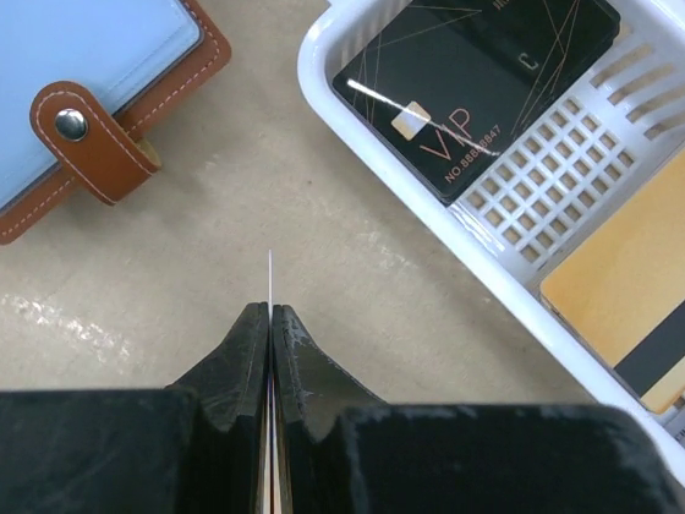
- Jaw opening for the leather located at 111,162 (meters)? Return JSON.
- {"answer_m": 0.020}
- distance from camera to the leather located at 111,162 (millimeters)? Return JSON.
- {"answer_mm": 158}
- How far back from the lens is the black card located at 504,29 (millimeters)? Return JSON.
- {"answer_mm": 173}
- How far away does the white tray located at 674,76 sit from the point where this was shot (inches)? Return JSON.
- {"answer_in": 7.0}
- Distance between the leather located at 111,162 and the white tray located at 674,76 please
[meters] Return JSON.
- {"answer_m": 0.188}
